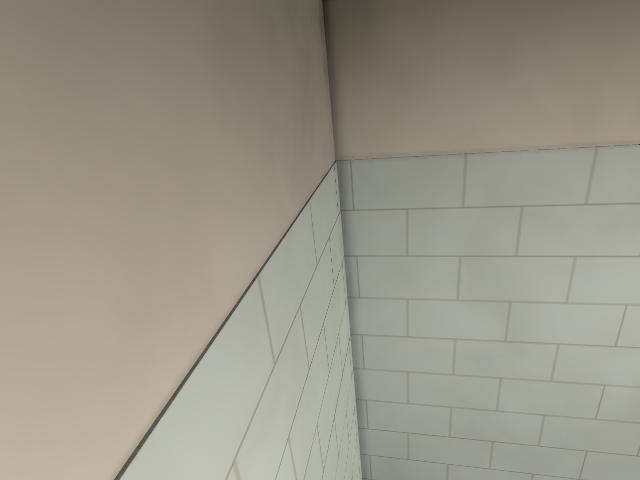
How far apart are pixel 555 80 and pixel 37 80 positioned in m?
1.01

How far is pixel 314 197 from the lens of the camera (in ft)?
2.61

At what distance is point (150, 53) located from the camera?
290mm

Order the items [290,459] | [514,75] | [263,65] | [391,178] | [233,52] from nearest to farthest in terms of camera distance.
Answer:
[233,52], [263,65], [290,459], [514,75], [391,178]

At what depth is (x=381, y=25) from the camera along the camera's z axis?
904 millimetres

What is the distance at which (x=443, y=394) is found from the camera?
1.33 meters

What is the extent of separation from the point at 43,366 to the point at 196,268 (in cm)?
15.8

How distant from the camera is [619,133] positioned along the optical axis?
2.953 ft

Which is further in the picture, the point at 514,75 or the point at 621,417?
the point at 621,417

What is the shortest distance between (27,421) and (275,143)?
1.484ft

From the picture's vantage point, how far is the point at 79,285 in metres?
0.23

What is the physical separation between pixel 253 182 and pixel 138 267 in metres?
0.23

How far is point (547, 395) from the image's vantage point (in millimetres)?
1245

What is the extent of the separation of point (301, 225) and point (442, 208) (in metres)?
0.52

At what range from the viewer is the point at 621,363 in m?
1.15

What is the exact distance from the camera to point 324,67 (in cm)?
92.6

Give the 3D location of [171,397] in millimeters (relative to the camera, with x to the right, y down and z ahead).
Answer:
(-122, 129, 312)

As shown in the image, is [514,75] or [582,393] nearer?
[514,75]

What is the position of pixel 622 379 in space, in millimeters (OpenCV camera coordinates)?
(929, 429, 1167)

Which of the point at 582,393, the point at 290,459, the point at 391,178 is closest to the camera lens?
the point at 290,459

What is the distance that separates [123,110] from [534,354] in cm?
131.0

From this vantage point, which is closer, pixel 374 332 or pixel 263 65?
pixel 263 65

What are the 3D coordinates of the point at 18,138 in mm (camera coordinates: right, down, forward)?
(-151, -51, 190)
